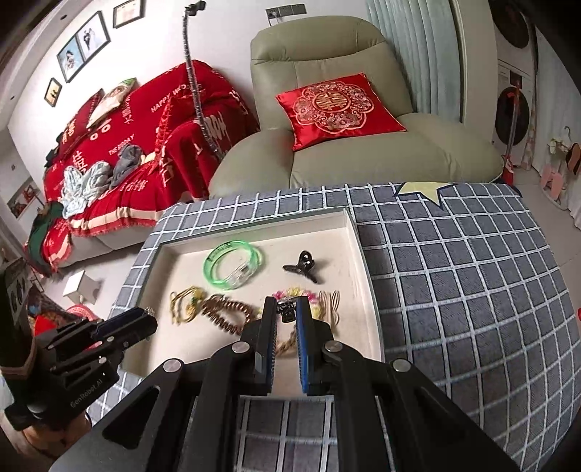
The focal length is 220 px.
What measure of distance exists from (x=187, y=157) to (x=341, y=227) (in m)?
0.696

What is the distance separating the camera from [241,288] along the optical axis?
26.6 cm

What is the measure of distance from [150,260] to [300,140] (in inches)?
24.52

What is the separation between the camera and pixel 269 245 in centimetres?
30.2

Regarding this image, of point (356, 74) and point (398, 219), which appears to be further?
point (356, 74)

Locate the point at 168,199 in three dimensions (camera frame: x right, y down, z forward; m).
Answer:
(-0.469, -0.195, 0.806)

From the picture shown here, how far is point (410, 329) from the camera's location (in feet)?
0.614

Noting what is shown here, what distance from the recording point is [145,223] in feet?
3.127

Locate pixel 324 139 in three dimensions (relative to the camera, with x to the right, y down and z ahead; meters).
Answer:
(0.135, -0.366, 0.684)

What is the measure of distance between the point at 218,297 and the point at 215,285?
0.056ft

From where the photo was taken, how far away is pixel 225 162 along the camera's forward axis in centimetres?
66.9

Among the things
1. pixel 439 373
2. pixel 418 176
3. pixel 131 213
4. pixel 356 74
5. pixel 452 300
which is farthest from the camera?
pixel 131 213

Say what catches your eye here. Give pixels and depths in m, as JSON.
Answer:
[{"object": "red wedding throw", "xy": [145, 145], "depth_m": 1.198}, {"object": "red embroidered cushion", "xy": [338, 109], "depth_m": 0.676}]

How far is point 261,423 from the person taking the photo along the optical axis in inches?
6.35

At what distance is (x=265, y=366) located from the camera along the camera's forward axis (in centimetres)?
7.3

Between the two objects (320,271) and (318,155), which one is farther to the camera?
(318,155)

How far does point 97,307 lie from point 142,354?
1399mm

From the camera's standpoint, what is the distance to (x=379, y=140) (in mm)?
604
